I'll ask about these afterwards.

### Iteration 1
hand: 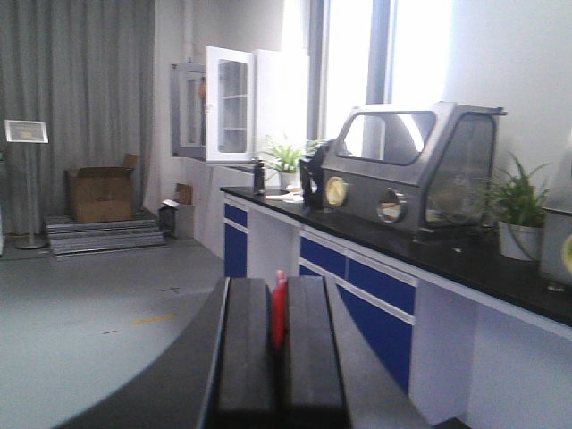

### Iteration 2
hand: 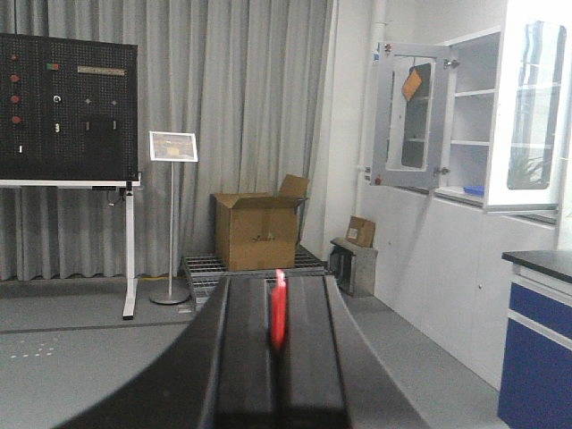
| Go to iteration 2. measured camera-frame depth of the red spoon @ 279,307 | 0.3 feet. |
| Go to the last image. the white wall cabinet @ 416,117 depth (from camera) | 8.9 feet. |
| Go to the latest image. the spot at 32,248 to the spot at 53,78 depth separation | 2.3 feet. |
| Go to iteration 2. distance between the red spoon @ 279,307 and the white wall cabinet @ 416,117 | 9.2 feet. |
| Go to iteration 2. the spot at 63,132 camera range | 8.0 feet. |
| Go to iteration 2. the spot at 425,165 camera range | 8.4 feet. |
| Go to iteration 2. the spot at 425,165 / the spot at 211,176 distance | 5.3 feet. |
